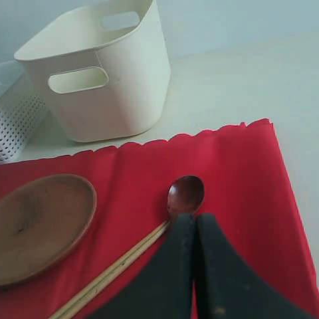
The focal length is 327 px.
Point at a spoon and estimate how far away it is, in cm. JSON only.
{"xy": [186, 194], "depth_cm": 35.4}
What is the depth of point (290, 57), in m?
0.571
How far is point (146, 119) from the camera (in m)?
0.477
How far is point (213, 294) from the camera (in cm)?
6.9
